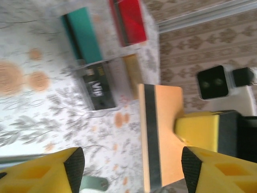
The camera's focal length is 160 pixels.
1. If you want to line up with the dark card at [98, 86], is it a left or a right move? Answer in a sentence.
To center on the dark card at [98, 86], the arm must translate left.
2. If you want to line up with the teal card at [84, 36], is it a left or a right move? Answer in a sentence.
To center on the teal card at [84, 36], the arm must translate left.
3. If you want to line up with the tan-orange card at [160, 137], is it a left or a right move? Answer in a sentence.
To center on the tan-orange card at [160, 137], the arm must translate right.
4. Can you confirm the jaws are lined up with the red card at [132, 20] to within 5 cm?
No
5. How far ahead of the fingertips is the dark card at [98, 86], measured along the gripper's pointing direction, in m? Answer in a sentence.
The axial distance from the jaws to the dark card at [98, 86] is 0.195 m.
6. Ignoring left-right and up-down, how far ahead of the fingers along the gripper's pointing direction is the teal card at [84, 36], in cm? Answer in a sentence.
Depth-wise, along the approach, the teal card at [84, 36] lies in front of the fingers by 20.8 cm.
